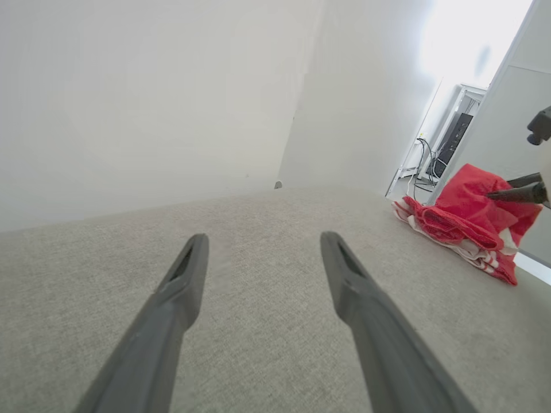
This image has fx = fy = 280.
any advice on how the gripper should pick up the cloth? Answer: pinch a raised fold gently and lift slowly so it doesn't snag or slip.
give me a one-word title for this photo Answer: gripper
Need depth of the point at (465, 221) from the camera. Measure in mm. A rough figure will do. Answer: 386 mm
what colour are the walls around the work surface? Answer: they're a pale grey-white.
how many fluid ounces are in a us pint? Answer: 16 fluid ounces
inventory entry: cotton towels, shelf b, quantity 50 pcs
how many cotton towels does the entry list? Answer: 50 pcs
